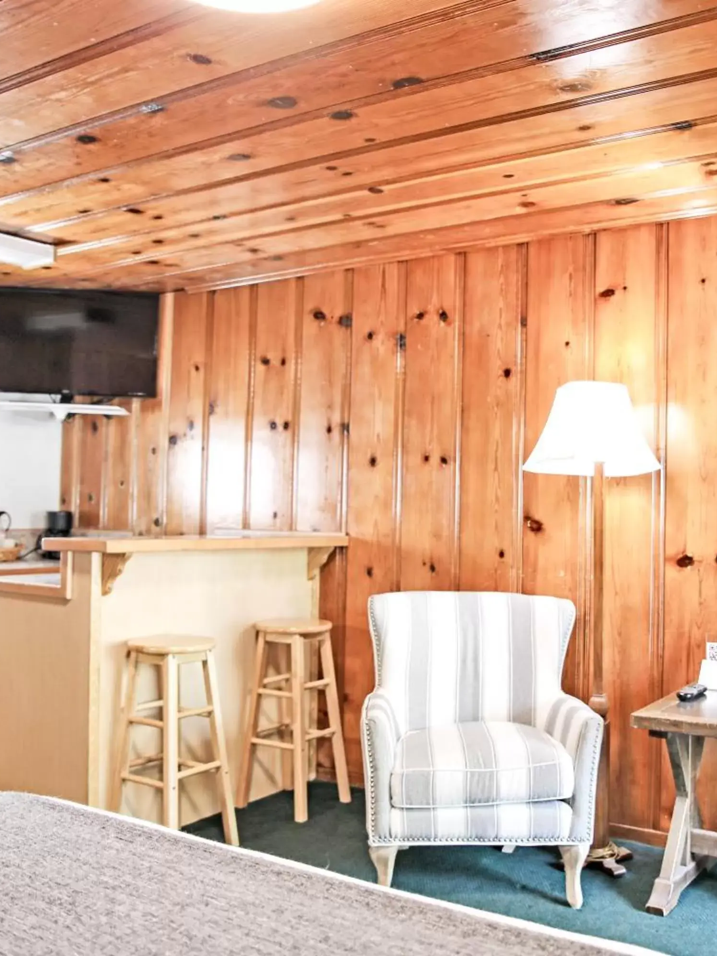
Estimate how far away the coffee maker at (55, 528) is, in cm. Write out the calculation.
Edge pixels: (61, 509), (51, 558)
Real span ≈ 28.0 cm
Span in pixels = √((61 − 51)² + (558 − 509)²) = 50 px
Focal length ≈ 950 px
Depth = focal length × real span ÷ span in pixels = 950 × 28.0 ÷ 50 = 532.0 cm
